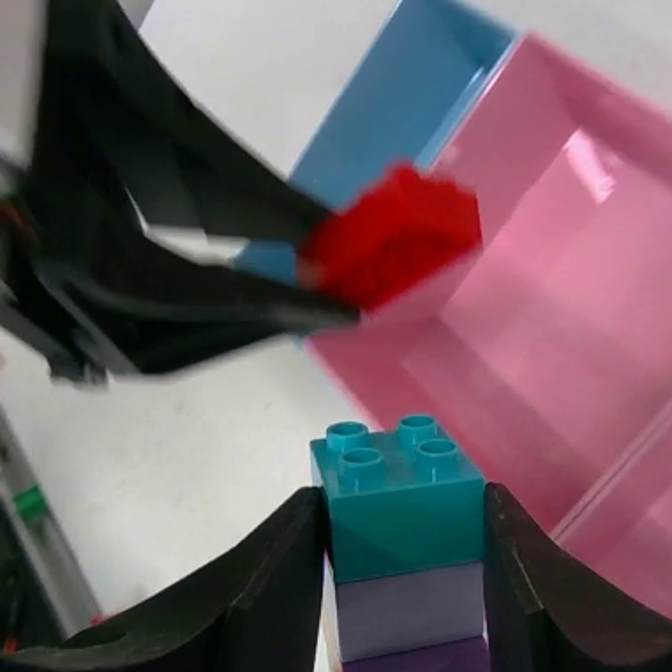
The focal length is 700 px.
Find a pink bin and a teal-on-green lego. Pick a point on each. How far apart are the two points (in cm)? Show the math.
Pink bin: pixel (632, 369), depth ~ 31.2 cm
Teal-on-green lego: pixel (404, 492), depth ~ 13.6 cm
Difference across the image ~ 10.1 cm
Depth difference = 31.2 - 13.6 = 17.6 cm
Distance = sqrt(difference across the image**2 + depth difference**2) = sqrt(10.1**2 + 17.6**2) = 20.3 cm
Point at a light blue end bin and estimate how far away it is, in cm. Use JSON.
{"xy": [429, 66], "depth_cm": 35.5}
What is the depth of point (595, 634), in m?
0.072
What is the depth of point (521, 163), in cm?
33.3
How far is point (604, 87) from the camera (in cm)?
26.4
